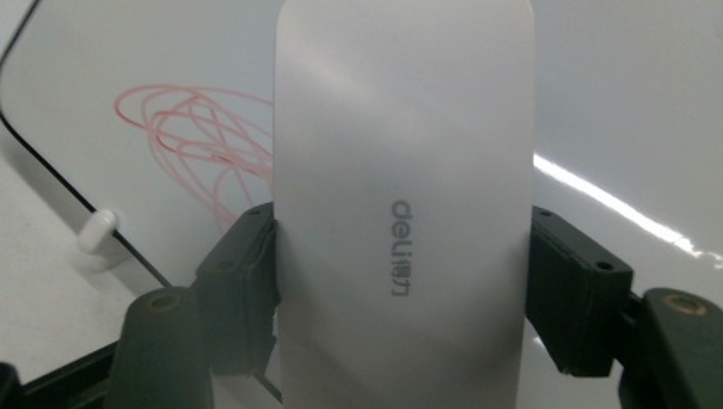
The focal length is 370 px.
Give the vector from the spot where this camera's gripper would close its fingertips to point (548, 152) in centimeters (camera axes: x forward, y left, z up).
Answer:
(3.9, -6.8, 2.8)

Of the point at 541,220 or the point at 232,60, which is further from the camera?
the point at 232,60

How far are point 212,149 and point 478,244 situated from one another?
0.130m

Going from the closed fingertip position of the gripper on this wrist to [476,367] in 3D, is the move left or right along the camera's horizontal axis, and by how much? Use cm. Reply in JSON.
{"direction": "right", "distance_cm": 1.8}

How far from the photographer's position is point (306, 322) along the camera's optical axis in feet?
0.287

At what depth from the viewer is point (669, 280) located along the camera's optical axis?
0.139 m

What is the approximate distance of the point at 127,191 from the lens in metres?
0.176

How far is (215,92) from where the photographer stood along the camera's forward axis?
0.170m

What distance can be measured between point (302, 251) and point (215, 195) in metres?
0.095

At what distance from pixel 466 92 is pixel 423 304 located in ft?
0.159

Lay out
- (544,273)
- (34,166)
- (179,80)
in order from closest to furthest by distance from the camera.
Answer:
(544,273)
(179,80)
(34,166)

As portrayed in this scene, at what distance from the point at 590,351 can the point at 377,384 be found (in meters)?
0.046

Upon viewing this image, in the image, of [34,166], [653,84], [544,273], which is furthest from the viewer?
[34,166]

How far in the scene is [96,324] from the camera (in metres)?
0.172

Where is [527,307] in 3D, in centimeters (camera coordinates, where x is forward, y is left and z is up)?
(8.6, -3.9, -2.4)

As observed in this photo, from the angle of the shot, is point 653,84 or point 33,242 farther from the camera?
point 33,242

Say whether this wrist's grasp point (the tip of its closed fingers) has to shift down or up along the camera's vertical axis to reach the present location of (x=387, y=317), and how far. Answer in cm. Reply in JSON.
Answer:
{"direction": "down", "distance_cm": 1.9}

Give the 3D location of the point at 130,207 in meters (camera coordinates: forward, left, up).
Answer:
(0.175, 0.109, -0.001)

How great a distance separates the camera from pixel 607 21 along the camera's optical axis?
0.154m

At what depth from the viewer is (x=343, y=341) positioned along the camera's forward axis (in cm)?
8.7

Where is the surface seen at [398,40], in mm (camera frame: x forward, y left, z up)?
(83, -8, 37)

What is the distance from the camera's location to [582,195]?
148mm

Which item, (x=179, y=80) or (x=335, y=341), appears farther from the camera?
(x=179, y=80)

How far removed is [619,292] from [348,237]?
2.08 inches

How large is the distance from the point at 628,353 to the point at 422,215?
0.045 meters

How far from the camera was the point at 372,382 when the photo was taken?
88 mm

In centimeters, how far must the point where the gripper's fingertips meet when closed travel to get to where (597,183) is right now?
9.4
